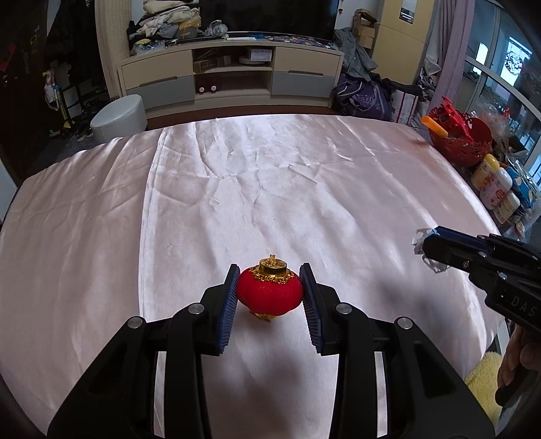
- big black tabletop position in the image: Big black tabletop not found
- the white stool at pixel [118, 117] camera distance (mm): 718
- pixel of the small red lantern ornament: [269, 291]
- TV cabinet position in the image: [233, 74]
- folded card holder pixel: No folded card holder in this image
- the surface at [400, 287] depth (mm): 186
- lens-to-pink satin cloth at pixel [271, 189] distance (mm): 252
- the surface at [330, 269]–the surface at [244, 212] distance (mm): 110
